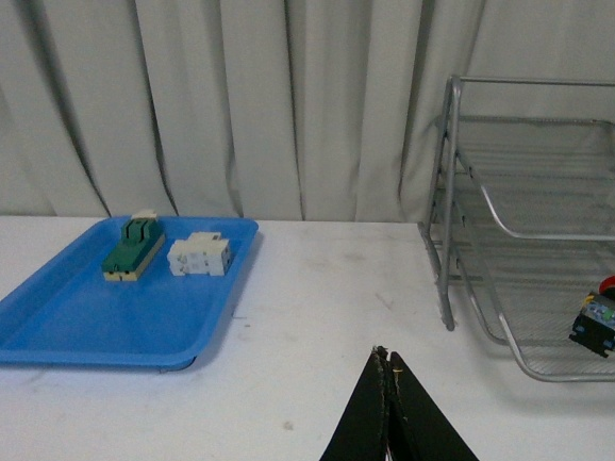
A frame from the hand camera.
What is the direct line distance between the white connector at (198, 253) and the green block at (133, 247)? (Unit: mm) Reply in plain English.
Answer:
Roughly 105 mm.
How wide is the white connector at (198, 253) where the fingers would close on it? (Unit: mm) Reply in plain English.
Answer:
Somewhere near 84 mm.
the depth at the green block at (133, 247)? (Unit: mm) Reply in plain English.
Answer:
Looks like 610 mm.
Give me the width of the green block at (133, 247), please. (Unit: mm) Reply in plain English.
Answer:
It's about 58 mm across.
